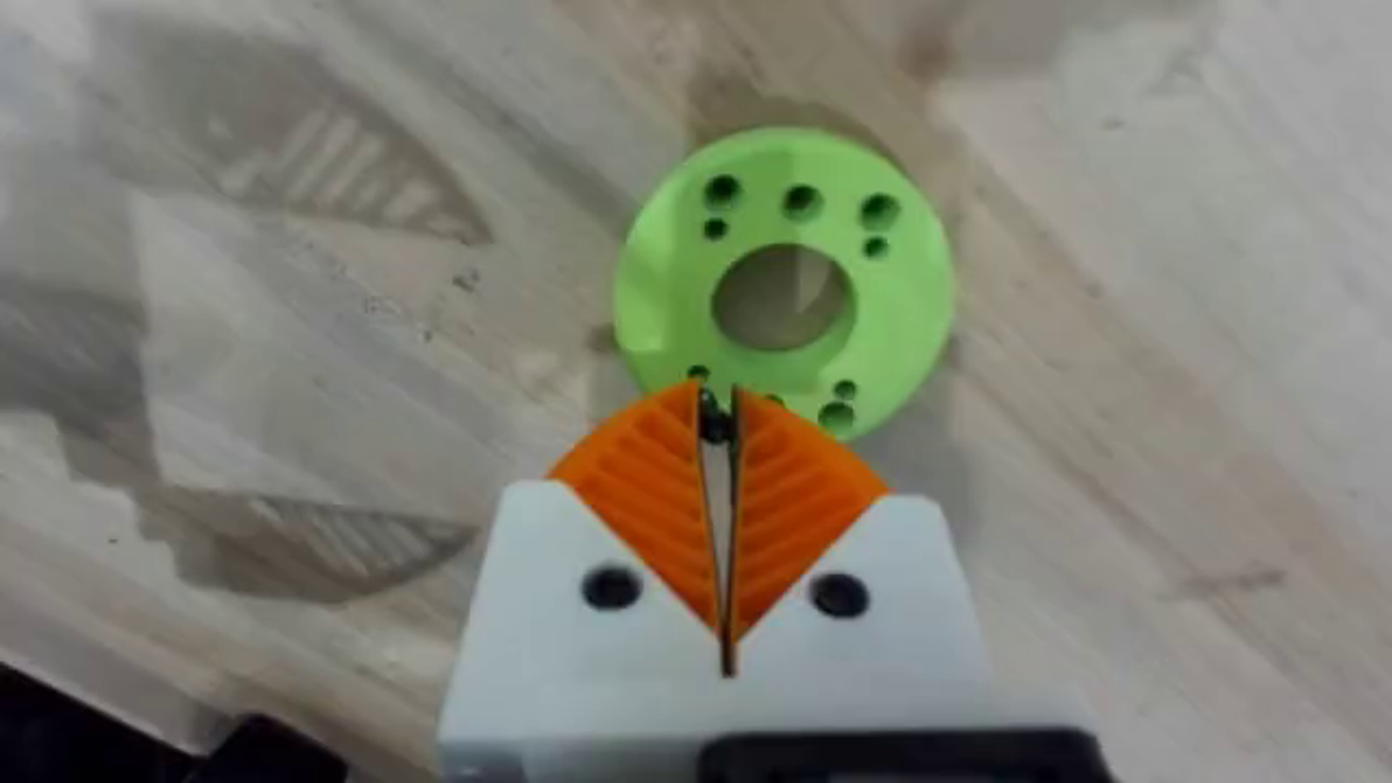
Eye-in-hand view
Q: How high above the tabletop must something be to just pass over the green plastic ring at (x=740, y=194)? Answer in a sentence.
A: Its top is 4.3cm up.
